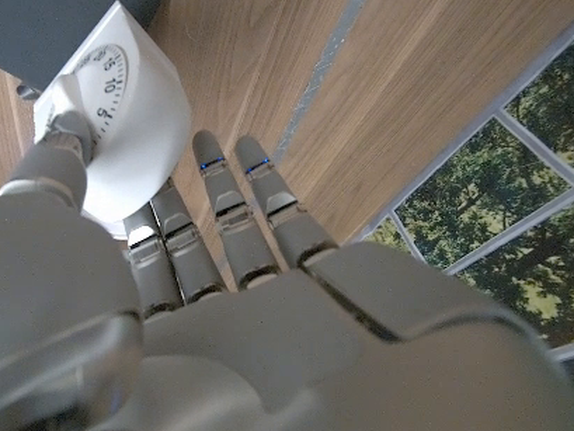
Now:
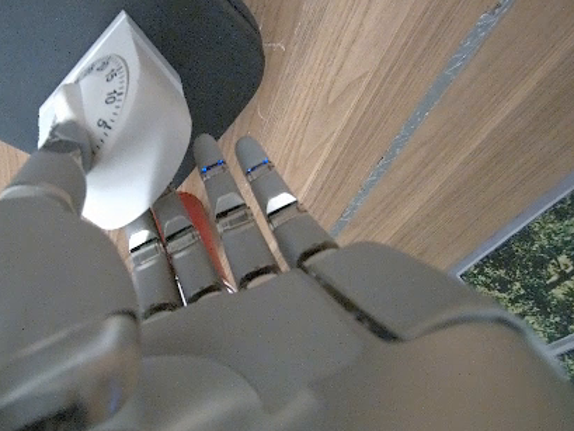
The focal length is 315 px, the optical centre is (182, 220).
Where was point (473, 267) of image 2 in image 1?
[405, 201]
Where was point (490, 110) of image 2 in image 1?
[401, 39]
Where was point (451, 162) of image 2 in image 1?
[372, 92]
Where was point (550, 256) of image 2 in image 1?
[463, 185]
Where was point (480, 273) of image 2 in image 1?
[410, 206]
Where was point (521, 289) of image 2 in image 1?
[438, 217]
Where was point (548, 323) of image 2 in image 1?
[455, 244]
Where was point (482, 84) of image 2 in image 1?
[389, 12]
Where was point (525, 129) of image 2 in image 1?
[436, 61]
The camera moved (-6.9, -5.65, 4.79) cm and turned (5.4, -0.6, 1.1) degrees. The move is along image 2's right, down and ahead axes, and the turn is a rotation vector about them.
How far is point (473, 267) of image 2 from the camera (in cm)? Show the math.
Match in image 1: (405, 201)
Lens distortion: small
Without the rotation = (405, 201) rotated by (-5.4, 0.6, -1.1) degrees = (409, 226)
Disparity in x = 409 − 473 = -64 px
Pixels from centre = 409 − 182 = 227 px
Depth = (focal length × move right − pixels from centre × move ahead) / disparity = (315 × (-6.9) − 227 × 4.79) / (-64) = (-2173.5 − 1087.33) / (-64) = -3260.83 / (-64) = 51.0 cm
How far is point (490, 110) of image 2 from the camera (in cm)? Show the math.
Match in image 1: (401, 39)
Lens distortion: small, but non-square pixels can throw off triangulation
Depth by eye ≈ 33.1 cm
